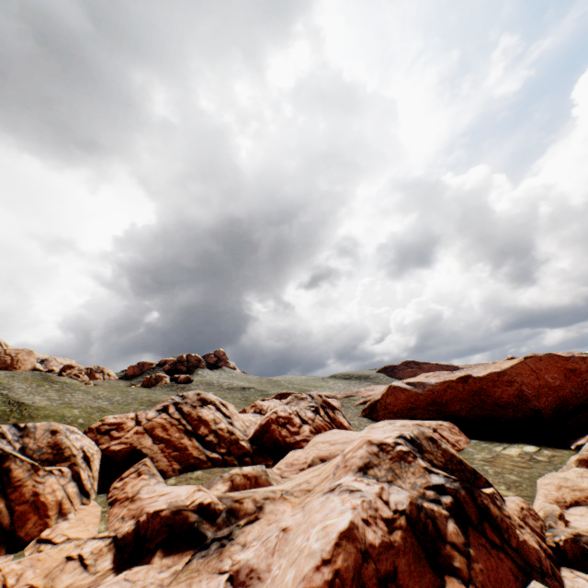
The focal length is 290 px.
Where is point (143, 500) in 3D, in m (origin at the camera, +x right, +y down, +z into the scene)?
(-10.58, 14.52, 20.70)

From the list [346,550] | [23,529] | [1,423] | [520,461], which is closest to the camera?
[346,550]

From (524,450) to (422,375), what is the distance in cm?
2664

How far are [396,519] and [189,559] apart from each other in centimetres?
1077

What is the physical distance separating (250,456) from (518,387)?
125ft

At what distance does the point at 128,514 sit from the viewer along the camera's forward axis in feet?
64.4

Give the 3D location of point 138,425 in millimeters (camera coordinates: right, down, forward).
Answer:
(-16056, 13593, 30312)

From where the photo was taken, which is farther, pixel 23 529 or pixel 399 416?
pixel 399 416

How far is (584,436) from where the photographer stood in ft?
107

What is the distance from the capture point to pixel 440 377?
5303 cm

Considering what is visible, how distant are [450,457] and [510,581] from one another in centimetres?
665

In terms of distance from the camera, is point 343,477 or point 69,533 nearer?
point 343,477

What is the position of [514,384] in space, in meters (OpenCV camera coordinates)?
(31.15, 12.81, 41.62)

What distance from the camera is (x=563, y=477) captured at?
20.4 metres

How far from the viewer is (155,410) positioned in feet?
108

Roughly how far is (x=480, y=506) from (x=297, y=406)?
2691 centimetres

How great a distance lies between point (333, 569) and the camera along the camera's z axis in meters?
9.34

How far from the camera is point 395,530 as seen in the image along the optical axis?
11508 mm

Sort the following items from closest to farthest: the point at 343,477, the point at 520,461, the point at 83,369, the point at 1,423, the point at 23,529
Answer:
the point at 343,477 → the point at 23,529 → the point at 520,461 → the point at 1,423 → the point at 83,369

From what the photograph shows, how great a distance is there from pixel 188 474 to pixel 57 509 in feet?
32.8

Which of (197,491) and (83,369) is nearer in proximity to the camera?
(197,491)

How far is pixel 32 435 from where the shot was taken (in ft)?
73.6

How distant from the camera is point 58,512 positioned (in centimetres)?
1942
